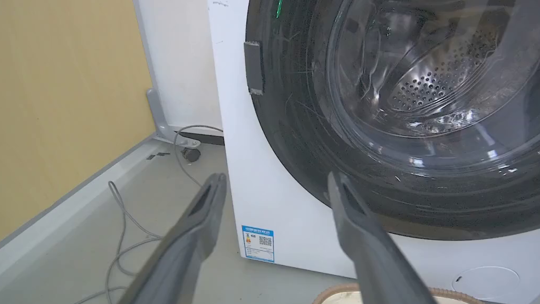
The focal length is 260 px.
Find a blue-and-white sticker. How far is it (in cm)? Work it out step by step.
Pixel: (257, 236)
Opposite edges: (243, 244), (273, 244)
Size in pixels = 273 − 243 = 30 px
Physical size ≈ 6.8 cm
Distance from the camera = focal length × physical size / size in pixels = 260 × 6.8 / 30 = 58.9 cm
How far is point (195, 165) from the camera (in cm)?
99.2
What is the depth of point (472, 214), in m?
0.362
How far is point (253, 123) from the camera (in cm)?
39.4
